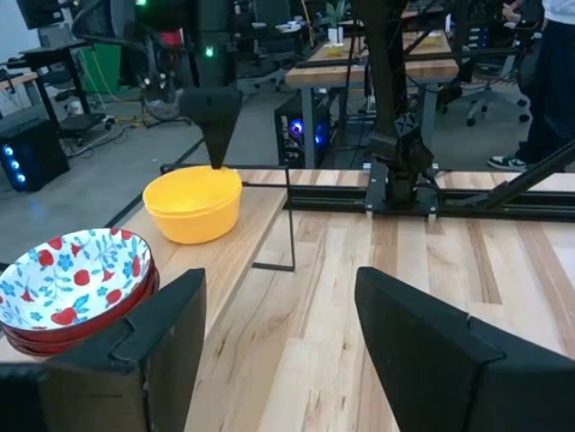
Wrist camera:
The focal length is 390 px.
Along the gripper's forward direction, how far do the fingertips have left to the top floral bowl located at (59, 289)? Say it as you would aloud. twenty centimetres
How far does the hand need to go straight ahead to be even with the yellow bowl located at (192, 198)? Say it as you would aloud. thirty-seven centimetres
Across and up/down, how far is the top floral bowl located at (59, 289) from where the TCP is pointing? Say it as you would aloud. eighteen centimetres left / twelve centimetres down
